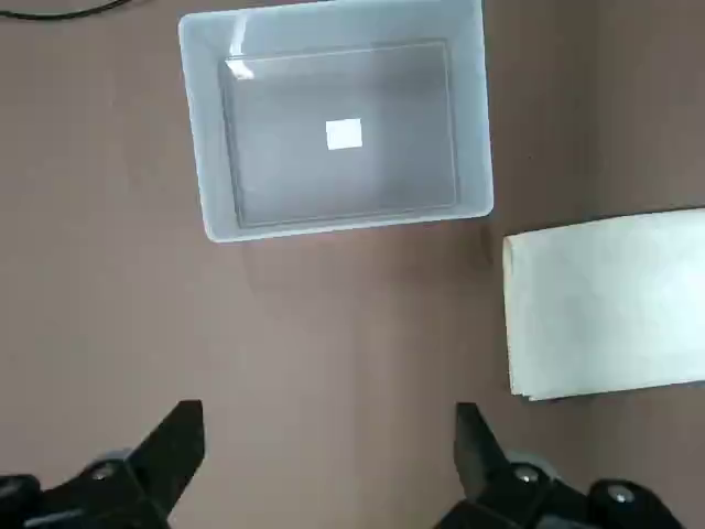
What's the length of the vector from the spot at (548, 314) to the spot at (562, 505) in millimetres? I'd say 545 millimeters.
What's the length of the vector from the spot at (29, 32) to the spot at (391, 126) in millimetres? I'd say 476 millimeters.
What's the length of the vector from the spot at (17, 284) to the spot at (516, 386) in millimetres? I'd say 702 millimeters.
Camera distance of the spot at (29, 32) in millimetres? The spot at (29, 32) sits about 540 millimeters away.
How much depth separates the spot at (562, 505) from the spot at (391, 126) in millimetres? 474 millimeters more distance.
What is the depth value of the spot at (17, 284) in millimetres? Approximately 575 millimeters.
